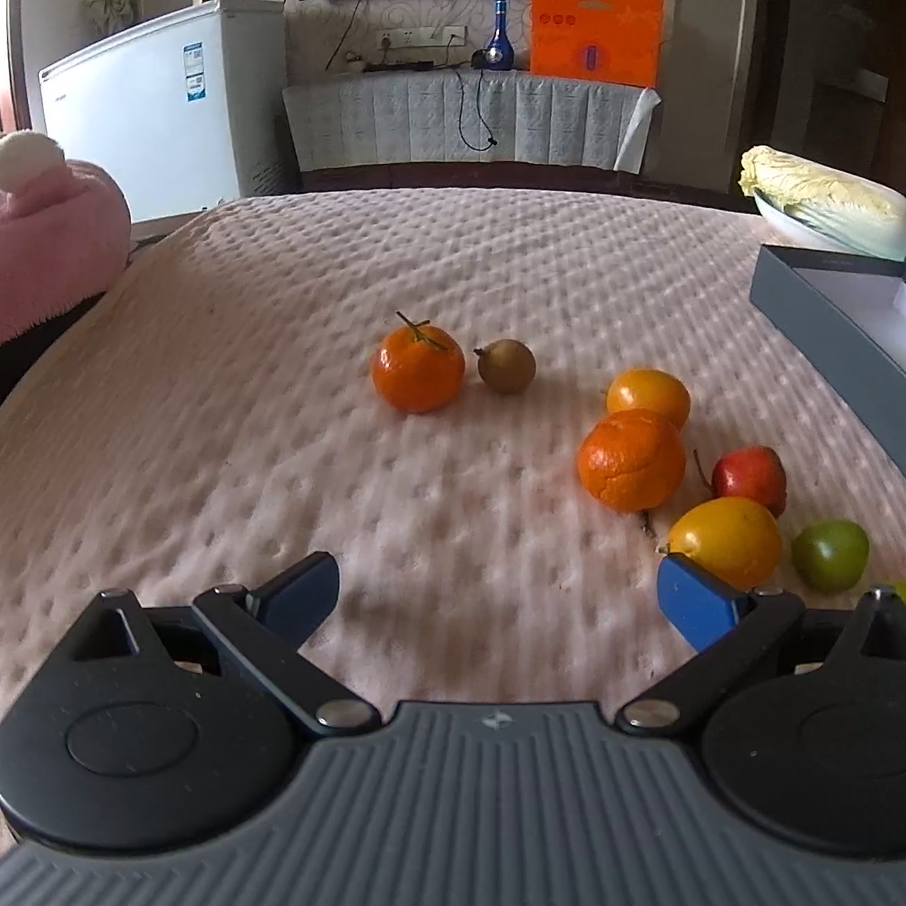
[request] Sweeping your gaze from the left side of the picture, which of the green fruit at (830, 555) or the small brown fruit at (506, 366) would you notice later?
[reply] the green fruit
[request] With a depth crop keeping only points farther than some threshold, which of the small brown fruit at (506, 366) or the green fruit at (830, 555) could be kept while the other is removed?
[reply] the small brown fruit
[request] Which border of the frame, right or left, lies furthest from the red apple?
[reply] left
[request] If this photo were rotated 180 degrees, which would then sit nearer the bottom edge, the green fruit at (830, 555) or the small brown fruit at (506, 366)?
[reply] the small brown fruit
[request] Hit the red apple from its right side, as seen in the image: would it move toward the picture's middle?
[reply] yes
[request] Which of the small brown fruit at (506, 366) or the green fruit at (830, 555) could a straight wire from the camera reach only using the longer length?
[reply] the small brown fruit
